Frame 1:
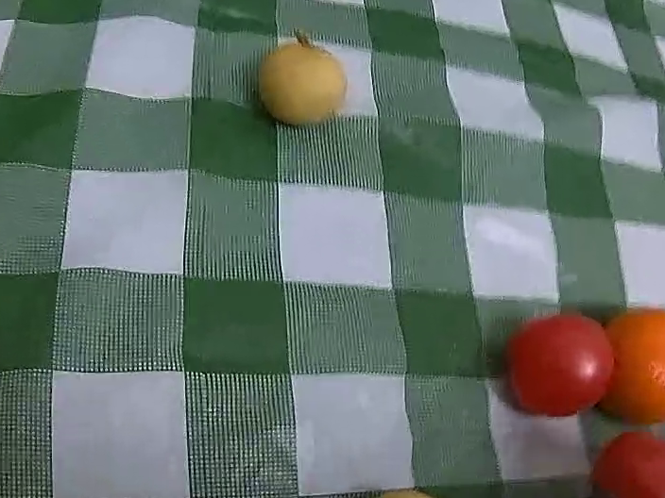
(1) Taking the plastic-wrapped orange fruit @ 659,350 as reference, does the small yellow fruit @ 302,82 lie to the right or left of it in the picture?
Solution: left
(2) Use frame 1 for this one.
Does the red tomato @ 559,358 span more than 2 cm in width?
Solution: Yep
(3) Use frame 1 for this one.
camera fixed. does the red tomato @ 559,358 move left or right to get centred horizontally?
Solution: left
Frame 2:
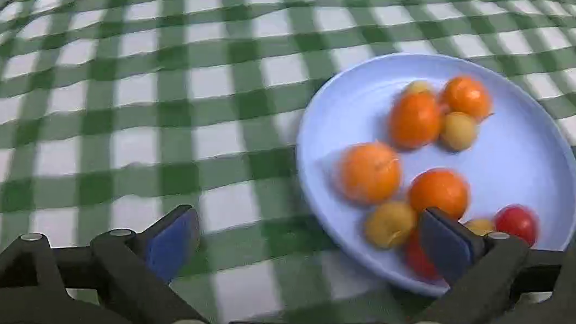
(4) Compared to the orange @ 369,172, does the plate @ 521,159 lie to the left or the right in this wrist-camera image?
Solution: right
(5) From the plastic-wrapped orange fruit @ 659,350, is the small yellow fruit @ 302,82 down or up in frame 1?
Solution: up
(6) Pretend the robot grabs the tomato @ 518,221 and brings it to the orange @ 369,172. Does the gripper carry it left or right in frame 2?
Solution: left
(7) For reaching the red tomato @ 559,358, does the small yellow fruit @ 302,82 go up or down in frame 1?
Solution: down
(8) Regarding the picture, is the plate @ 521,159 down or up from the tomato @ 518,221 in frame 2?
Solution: up
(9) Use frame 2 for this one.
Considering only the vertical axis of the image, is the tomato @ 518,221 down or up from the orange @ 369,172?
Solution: down
